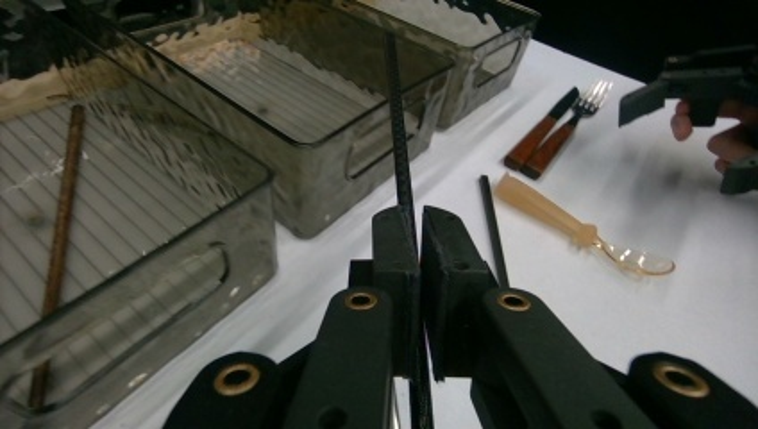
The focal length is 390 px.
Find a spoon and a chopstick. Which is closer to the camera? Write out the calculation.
Spoon: at (635, 261), depth ≈ 27.5 cm
Chopstick: at (56, 269), depth ≈ 20.8 cm
Depths: 20.8 < 27.5
Answer: chopstick
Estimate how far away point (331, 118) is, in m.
0.34
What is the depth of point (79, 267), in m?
0.21
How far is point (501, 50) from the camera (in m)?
0.34
